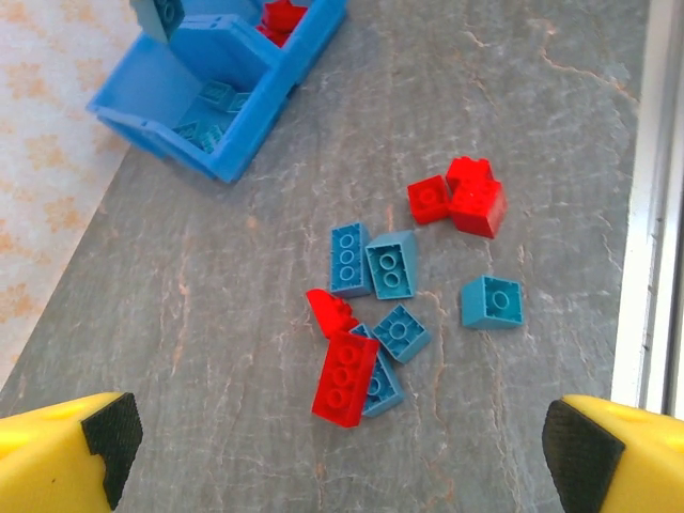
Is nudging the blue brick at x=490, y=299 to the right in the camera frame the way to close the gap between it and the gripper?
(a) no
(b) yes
a
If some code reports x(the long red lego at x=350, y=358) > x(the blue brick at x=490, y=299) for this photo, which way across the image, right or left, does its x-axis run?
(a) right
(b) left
b
